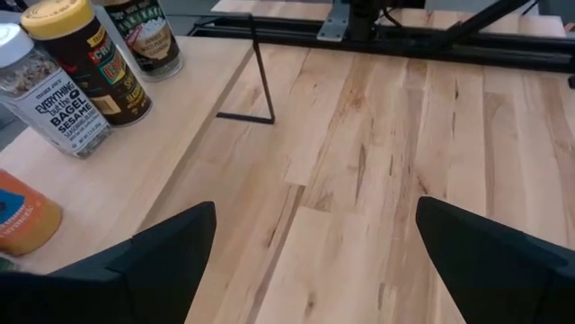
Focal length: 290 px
After turning this image 90 degrees to the left, is the white-lidded jar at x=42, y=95 in the bottom or top half?
Bottom.
Say someone nudges the lid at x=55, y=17 straight away from the middle of the picture. Would it slide left or right?
Left.
To reach the white-lidded jar from the image centre, should the gripper move towards or away from the image's right edge?
Away from.
Is the lid neither left of the centre nor in the exact middle of the photo?
No.
